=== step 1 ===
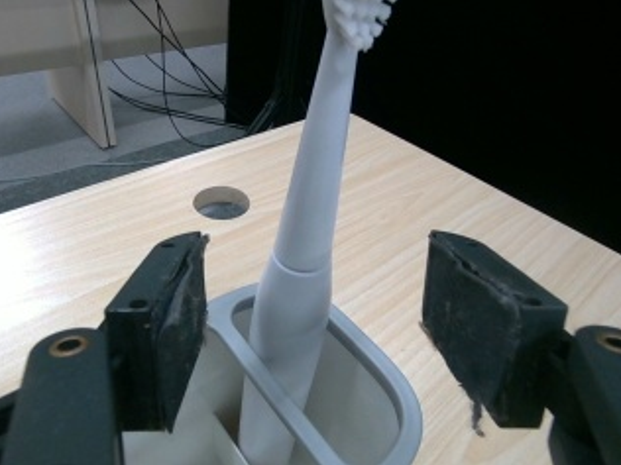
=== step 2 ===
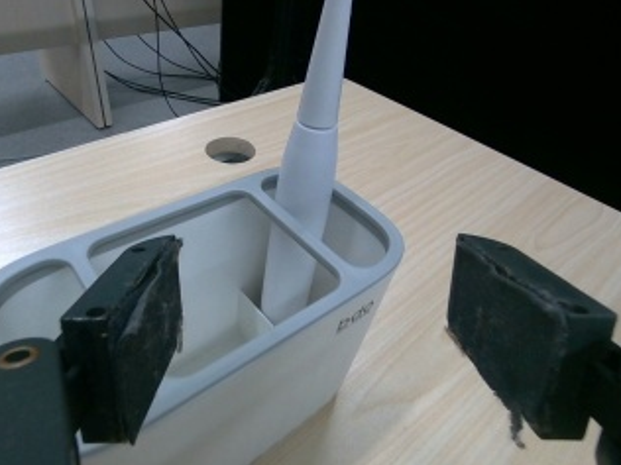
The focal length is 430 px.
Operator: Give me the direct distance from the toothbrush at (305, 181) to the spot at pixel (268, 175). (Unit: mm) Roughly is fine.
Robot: roughly 32 millimetres
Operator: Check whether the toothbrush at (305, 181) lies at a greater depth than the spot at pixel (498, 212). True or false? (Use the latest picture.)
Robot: false
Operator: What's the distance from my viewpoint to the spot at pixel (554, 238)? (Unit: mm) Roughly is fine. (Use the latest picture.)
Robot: roughly 392 millimetres
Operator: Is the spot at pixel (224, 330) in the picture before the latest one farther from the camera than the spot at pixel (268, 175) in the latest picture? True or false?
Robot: false
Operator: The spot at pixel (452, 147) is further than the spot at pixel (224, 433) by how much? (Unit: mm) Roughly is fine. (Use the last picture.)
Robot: roughly 339 millimetres
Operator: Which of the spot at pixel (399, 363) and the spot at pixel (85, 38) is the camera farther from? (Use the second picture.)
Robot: the spot at pixel (85, 38)
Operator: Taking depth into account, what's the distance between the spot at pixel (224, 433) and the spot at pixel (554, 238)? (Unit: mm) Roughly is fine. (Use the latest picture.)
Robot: roughly 350 millimetres
